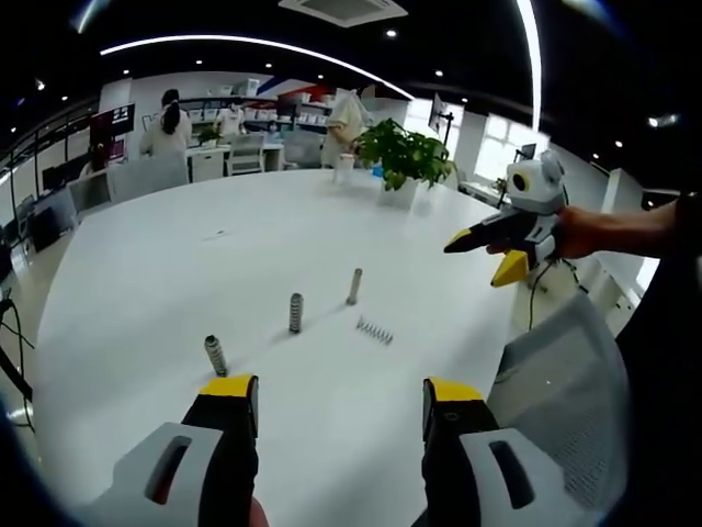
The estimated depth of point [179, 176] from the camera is 95.5 cm.
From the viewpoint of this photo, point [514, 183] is 22.4 cm away.
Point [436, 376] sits 25.7 cm from the camera.
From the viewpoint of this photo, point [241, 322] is 28.2 cm away.
